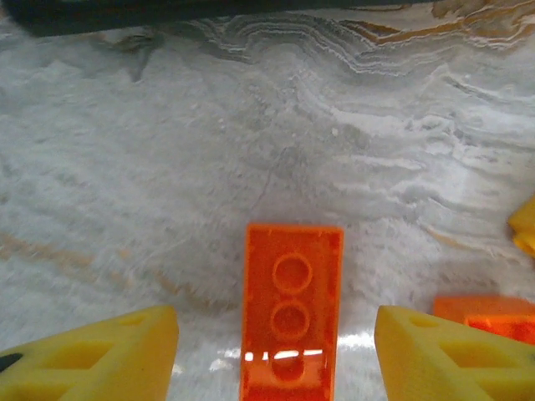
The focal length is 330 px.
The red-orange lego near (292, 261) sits 2.4 centimeters from the gripper's fingertips.
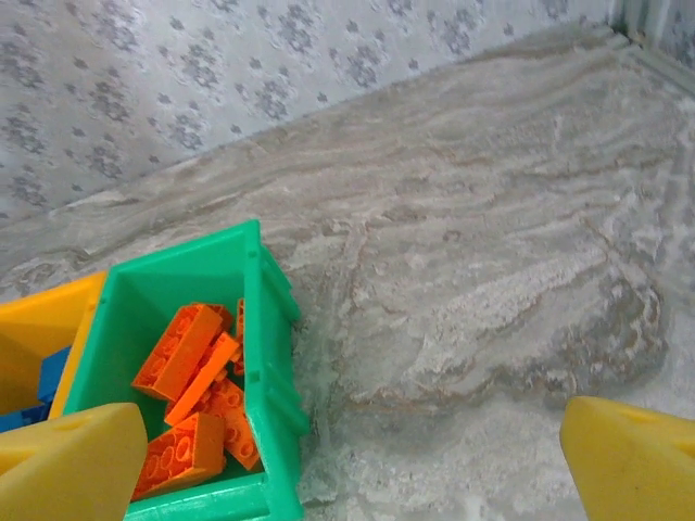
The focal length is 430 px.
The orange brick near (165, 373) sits 21.6 centimeters from the gripper's fingertips.
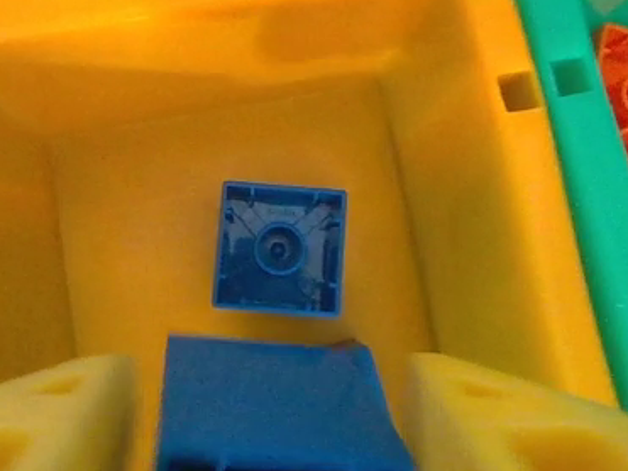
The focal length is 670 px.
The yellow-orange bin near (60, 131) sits 11.0 centimeters from the gripper's fingertips.
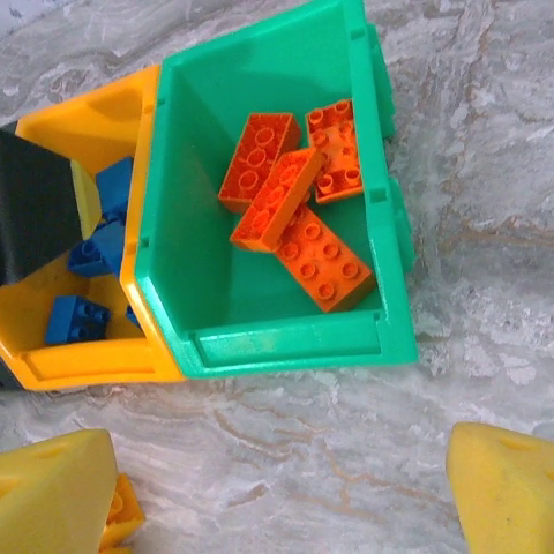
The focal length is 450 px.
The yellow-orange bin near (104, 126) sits 27.6 centimeters from the gripper's fingertips.
